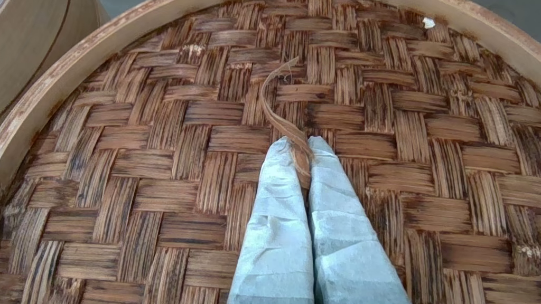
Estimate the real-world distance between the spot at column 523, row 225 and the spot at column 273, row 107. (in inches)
My estimate is 4.3 in.
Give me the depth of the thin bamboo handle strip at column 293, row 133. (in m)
0.129 m or so.
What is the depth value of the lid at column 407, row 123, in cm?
Somewhere near 15.0 cm.
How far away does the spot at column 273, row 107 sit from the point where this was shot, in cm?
About 15.7 cm from the camera.
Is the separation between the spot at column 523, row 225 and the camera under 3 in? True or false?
False.
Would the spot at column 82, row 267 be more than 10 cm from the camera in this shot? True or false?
True.
